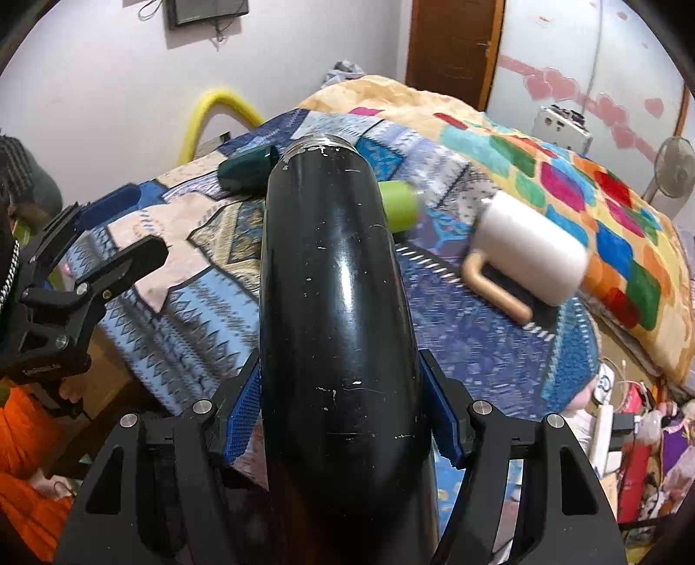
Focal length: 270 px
Which one is less deep in the scene, pixel (249, 393) or pixel (156, 430)? Answer: That would be pixel (156, 430).
Which one is less deep in the scene, pixel (431, 140) or pixel (256, 103)? Answer: That would be pixel (431, 140).
Which one is less deep in the scene, pixel (173, 123) or pixel (463, 124)? Answer: That would be pixel (463, 124).
Estimate depth: pixel (428, 482). Answer in inches. No need to be exact. Answer: I'd estimate 3 inches.
